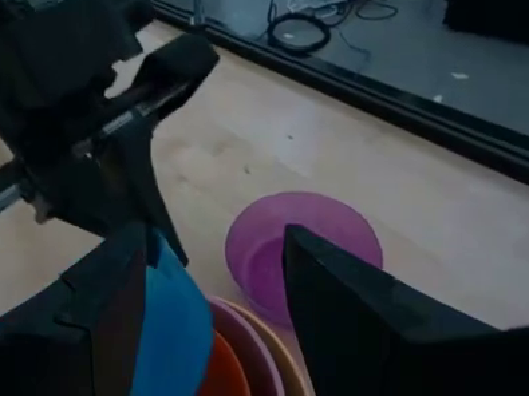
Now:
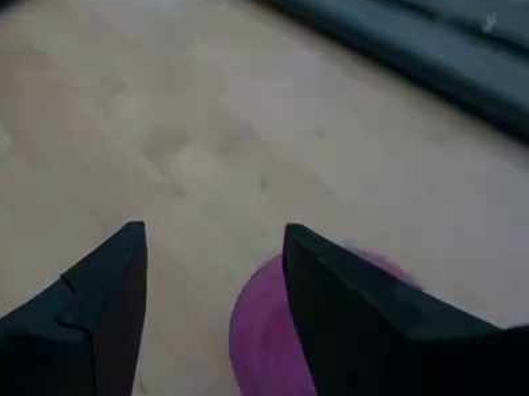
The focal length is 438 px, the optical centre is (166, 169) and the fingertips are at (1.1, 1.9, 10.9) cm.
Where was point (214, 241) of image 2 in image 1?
[212, 209]
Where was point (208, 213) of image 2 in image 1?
[206, 191]
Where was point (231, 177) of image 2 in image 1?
[223, 167]
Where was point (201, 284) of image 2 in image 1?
[203, 236]
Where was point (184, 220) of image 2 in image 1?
[187, 195]
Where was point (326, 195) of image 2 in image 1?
[296, 177]
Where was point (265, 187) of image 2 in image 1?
[249, 173]
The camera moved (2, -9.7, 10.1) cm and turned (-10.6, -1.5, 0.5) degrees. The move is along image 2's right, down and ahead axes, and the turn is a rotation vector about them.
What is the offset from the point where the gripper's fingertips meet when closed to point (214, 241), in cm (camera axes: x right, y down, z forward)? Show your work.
Match in image 1: (212, 209)
Lens distortion: small
Corrected for the turn = (212, 209) rotated by (10.6, 1.5, -0.5) degrees = (224, 127)
Parallax in y = 127 - 241 = -114 px
Pixels from centre = 127 - 169 = -42 px
Depth = (focal length * move down - pixels from centre * move ahead) / parallax = (438 * (-9.7) - (-42) * 10.1) / (-114) = (-4248.6 - (-424.2)) / (-114) = -3824.4 / (-114) = 33.5 cm
Right of the camera = (x - centre x) * depth / focal length = (214 - 166) * 33.5 / 438 = 3.7 cm
Down from the camera = (y - centre y) * depth / focal length = (241 - 169) * 33.5 / 438 = 5.5 cm
From the fingertips = (right, down, depth) - fingertips = (3.7, 5.5, 33.5) - (1.1, 1.9, 10.9) = (2.6, 3.6, 22.6) cm
Would closing now pinch that exact spot? no
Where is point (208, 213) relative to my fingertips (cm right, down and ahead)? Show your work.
Match in image 1: (206, 191)
Lens distortion: small
Corrected for the turn = (206, 191) rotated by (10.6, 1.5, -0.5) degrees = (218, 109)
Parallax in y = 109 - 213 = -104 px
Pixels from centre = 109 - 169 = -60 px
Depth = (focal length * move down - pixels from centre * move ahead) / parallax = (438 * (-9.7) - (-60) * 10.1) / (-104) = (-4248.6 - (-606)) / (-104) = -3642.6 / (-104) = 35.0 cm
Right of the camera = (x - centre x) * depth / focal length = (208 - 166) * 35.0 / 438 = 3.4 cm
Down from the camera = (y - centre y) * depth / focal length = (213 - 169) * 35.0 / 438 = 3.5 cm
From the fingertips = (right, down, depth) - fingertips = (3.4, 3.5, 35.0) - (1.1, 1.9, 10.9) = (2.3, 1.6, 24.1) cm
Would closing now pinch that exact spot? no
